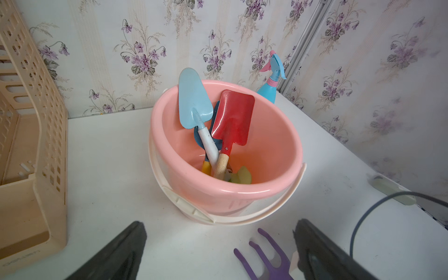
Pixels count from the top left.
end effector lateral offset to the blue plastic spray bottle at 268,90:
14.2 cm to the right
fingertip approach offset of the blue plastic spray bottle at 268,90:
41.8 cm
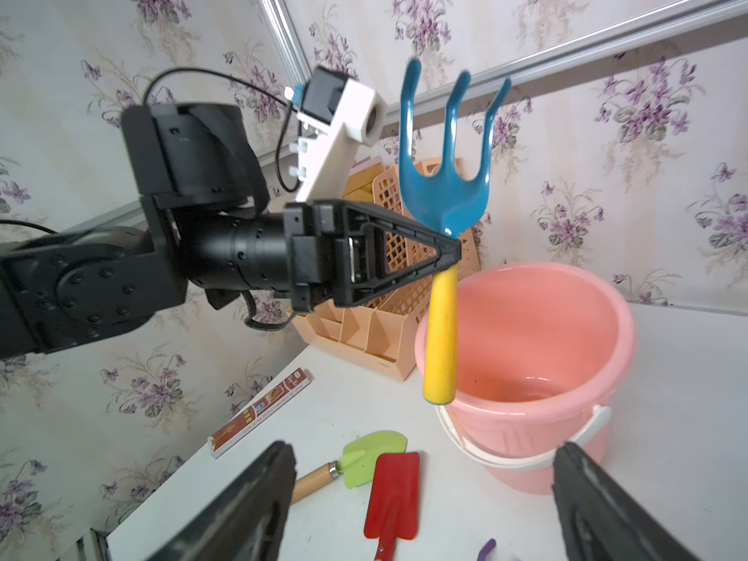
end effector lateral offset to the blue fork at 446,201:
2.0 cm to the right
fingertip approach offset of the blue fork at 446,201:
16.6 cm
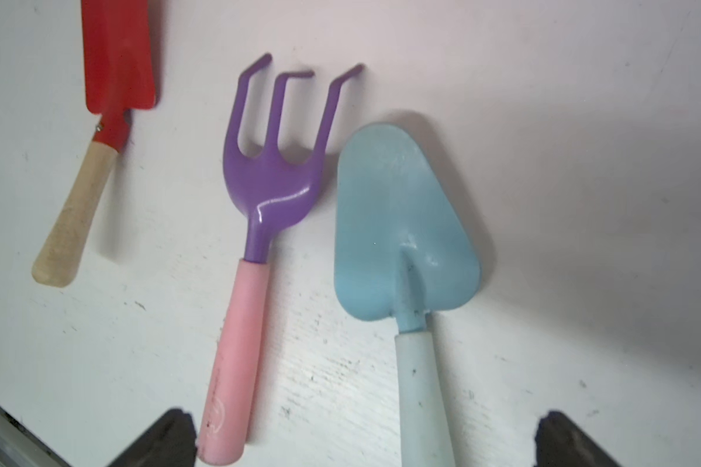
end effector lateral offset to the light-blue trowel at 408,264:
2.4 cm to the right
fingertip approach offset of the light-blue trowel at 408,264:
9.9 cm
